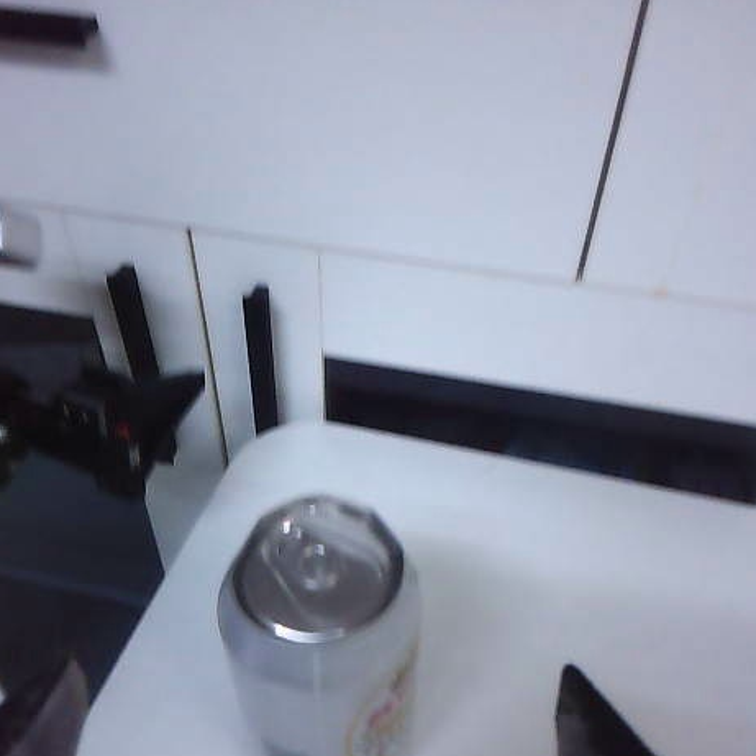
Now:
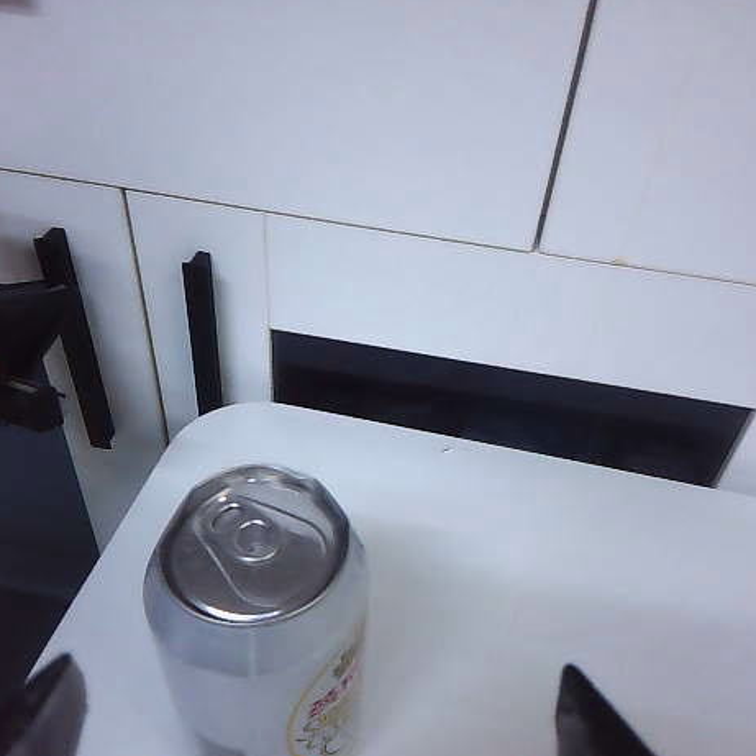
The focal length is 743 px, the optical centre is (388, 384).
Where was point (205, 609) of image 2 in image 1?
[274, 629]
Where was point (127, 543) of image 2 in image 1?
[195, 561]
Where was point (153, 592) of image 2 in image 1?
[226, 612]
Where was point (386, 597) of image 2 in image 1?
[435, 613]
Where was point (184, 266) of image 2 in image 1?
[244, 298]
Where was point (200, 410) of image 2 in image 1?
[257, 429]
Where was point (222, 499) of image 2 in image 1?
[287, 528]
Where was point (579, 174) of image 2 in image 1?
[618, 211]
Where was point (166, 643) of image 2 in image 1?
[239, 659]
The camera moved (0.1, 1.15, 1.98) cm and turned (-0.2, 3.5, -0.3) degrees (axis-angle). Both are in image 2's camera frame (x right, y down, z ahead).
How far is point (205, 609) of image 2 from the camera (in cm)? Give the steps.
Same point in image 1: (274, 629)
Lens distortion: small
Corrected for the turn = (274, 629) rotated by (0.2, -3.5, 0.3) degrees = (226, 628)
Disparity in x = 226 - 205 = 21 px
Pixels from centre = 226 - 388 = -162 px
Depth = (focal length * move right - pixels from centre * move ahead) / disparity = (743 * 0.1 - (-162) * 1.98) / 21 = (74.3 - (-320.76)) / 21 = 395.06 / 21 = 18.8 cm
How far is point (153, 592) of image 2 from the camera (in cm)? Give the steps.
Same point in image 1: (226, 612)
Lens distortion: small
Corrected for the turn = (226, 612) rotated by (0.2, -3.5, 0.3) degrees = (177, 612)
Disparity in x = 177 - 153 = 24 px
Pixels from centre = 177 - 388 = -211 px
Depth = (focal length * move right - pixels from centre * move ahead) / disparity = (743 * 0.1 - (-211) * 1.98) / 24 = (74.3 - (-417.78)) / 24 = 492.08 / 24 = 20.5 cm
